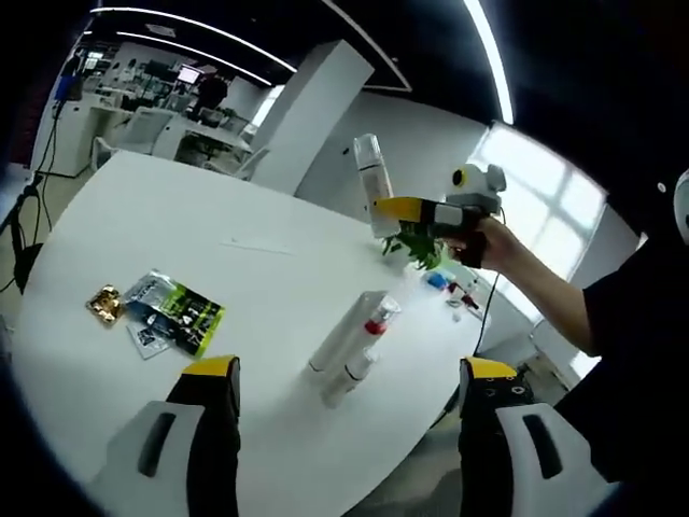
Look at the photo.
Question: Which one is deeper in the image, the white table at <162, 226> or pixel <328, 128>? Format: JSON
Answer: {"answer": "pixel <328, 128>"}

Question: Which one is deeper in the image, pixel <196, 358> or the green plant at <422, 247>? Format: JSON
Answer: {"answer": "green plant at <422, 247>"}

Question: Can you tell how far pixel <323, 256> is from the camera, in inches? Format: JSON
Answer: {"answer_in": 30.8}

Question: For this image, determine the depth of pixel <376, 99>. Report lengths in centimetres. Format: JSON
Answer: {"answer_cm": 319.0}

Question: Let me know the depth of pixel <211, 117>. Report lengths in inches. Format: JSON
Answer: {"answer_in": 87.7}

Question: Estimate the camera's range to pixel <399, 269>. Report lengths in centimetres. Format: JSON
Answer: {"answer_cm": 118.3}

